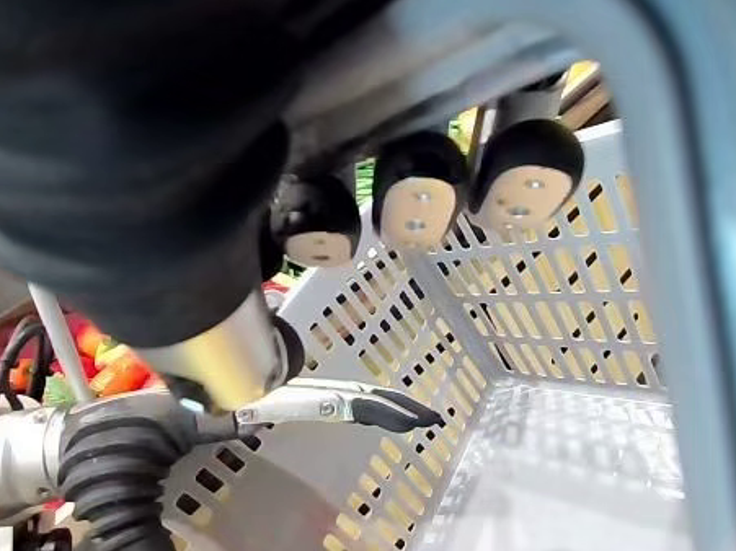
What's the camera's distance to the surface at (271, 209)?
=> Roughly 10.5 cm.
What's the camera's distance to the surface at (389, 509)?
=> Roughly 35.5 cm.
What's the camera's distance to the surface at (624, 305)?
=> Roughly 32.0 cm.
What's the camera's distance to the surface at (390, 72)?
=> Roughly 7.1 cm.
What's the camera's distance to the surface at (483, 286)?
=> Roughly 38.1 cm.
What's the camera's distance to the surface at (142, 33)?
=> Roughly 4.5 cm.
